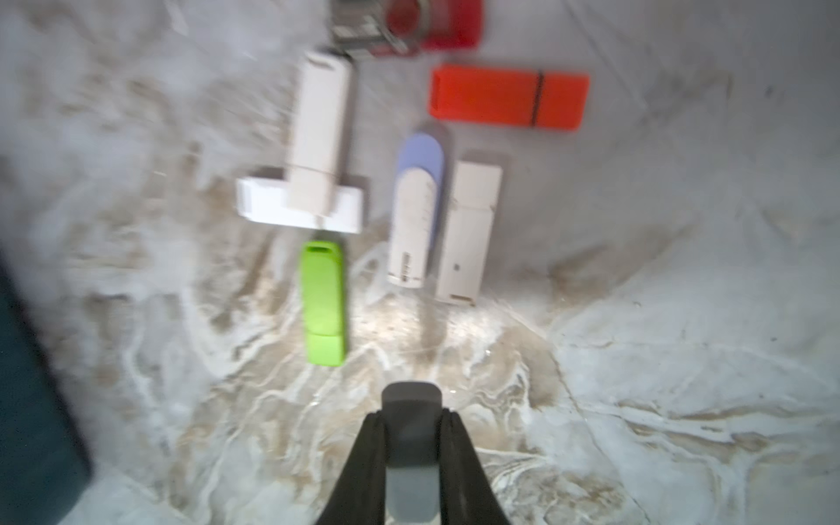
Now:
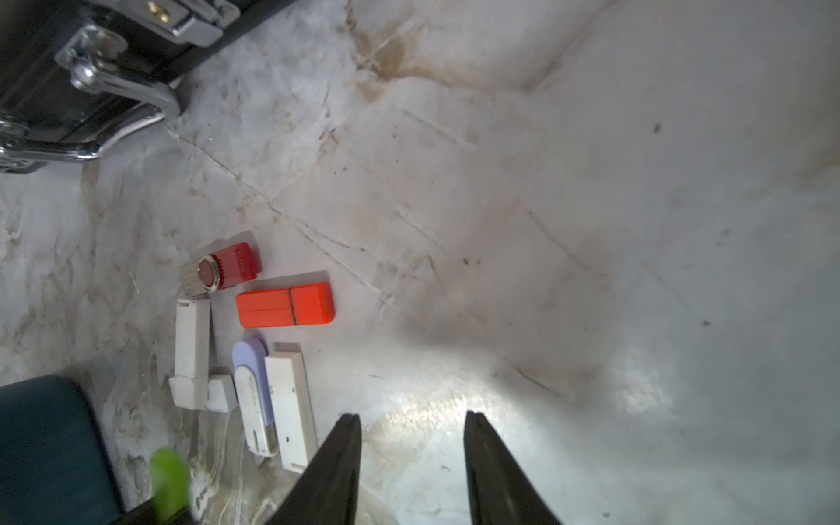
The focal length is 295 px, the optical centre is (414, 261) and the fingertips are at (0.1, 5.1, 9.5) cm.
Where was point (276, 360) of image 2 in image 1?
[477, 166]
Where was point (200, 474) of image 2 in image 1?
[253, 317]
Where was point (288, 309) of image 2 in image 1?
[528, 101]
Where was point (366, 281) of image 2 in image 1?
[635, 90]
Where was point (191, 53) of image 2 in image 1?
out of view
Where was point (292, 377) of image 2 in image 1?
[495, 192]
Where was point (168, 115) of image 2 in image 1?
out of view
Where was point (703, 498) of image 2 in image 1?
out of view
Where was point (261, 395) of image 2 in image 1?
[433, 211]
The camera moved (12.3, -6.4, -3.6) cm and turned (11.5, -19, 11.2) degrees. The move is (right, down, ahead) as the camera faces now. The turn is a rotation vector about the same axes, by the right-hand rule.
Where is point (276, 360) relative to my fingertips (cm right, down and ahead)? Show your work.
Same point in image 1: (477, 166)
Lens distortion: small
With the camera's turn undone = (477, 166) rotated by (-11.5, 19, -11.2) degrees = (568, 200)
Shift in x = 568 - 276 = 292 px
Pixels from centre = 568 - 414 = 154 px
Depth = (focal length * move right - pixels from centre * move ahead) / shift = (295 * 12.3 - 154 * (-3.6)) / 292 = (3628.5 - (-554.4)) / 292 = 4182.9 / 292 = 14.3 cm
Right of the camera ~ -6.7 cm
Down from the camera ~ 4.4 cm
Offset = (right, down, depth) - fingertips = (-6.7, 4.4, 14.3) - (0.1, 5.1, 9.5) = (-6.8, -0.7, 4.8) cm
Would the fingertips close on that exact spot? no
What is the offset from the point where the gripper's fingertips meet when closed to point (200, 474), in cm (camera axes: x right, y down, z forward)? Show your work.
Same point in image 1: (253, 317)
Lens distortion: small
With the camera's turn undone = (253, 317) rotated by (-11.5, 19, -11.2) degrees = (376, 392)
Shift in x = 376 - 200 = 176 px
Pixels from centre = 376 - 414 = -38 px
Depth = (focal length * move right - pixels from centre * move ahead) / shift = (295 * 12.3 - (-38) * (-3.6)) / 176 = (3628.5 - 136.8) / 176 = 3491.7 / 176 = 19.8 cm
Right of the camera ~ -14.4 cm
Down from the camera ~ 13.4 cm
Offset = (right, down, depth) - fingertips = (-14.4, 13.4, 19.8) - (0.1, 5.1, 9.5) = (-14.5, 8.3, 10.3) cm
Would the fingertips close on that exact spot? no
